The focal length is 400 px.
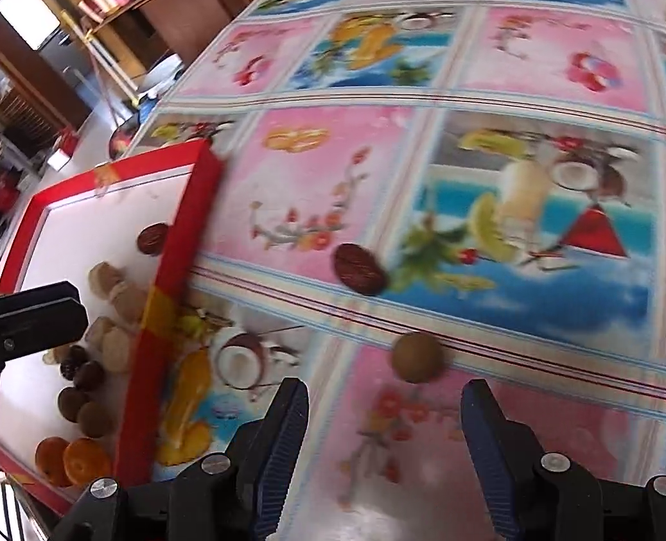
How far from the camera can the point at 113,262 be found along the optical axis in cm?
27.1

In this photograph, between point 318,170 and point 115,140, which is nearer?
point 318,170

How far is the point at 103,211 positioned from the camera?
0.311 m

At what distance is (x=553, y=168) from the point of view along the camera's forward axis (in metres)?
0.177

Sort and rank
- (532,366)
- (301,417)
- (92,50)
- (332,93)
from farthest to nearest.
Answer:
(92,50), (332,93), (532,366), (301,417)

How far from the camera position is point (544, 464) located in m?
0.068

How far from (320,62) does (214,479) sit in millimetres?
317

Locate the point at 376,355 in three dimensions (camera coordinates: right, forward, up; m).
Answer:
(0.019, 0.172, -0.038)

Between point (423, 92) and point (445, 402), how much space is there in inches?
7.61

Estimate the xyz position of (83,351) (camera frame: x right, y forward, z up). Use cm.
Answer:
(-17.5, 23.1, -5.3)

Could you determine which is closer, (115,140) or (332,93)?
(332,93)

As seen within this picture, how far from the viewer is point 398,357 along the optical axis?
0.541 ft

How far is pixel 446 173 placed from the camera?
0.660 feet

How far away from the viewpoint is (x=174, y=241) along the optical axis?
0.225 metres

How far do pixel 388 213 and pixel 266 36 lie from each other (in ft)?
0.965

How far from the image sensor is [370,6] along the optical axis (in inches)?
12.89

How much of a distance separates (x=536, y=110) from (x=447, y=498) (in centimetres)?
21.2

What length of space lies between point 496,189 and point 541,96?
8.1 cm

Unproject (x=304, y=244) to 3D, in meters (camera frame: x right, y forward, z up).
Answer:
(-0.016, 0.216, 0.014)

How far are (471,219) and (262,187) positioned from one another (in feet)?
0.447

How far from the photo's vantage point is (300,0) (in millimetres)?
395

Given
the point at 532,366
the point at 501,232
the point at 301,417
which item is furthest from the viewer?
the point at 501,232

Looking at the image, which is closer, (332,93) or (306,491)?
(306,491)
